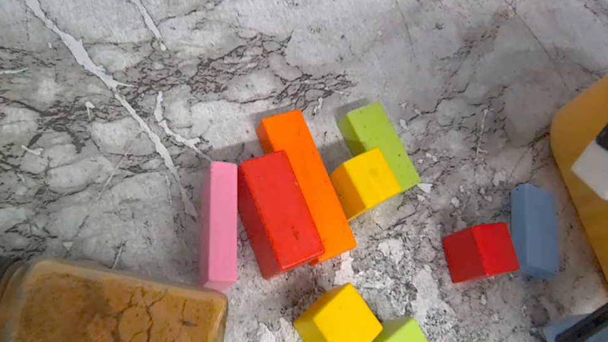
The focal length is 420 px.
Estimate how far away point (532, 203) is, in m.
0.301
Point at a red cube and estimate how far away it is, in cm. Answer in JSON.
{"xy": [478, 248], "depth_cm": 25.6}
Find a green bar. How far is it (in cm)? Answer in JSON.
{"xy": [365, 125], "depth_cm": 27.4}
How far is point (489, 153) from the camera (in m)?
0.322
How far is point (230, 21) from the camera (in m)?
0.282
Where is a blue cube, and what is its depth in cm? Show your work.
Pixel: (532, 206)
Endpoints: (532, 185), (536, 276)
Size in the image = √((536 − 532)² + (276 − 185)²) = 91 px
Physical size ≈ 6.2 cm
Depth = focal length × physical size ÷ size in the image = 420 × 6.2 ÷ 91 = 28.6 cm
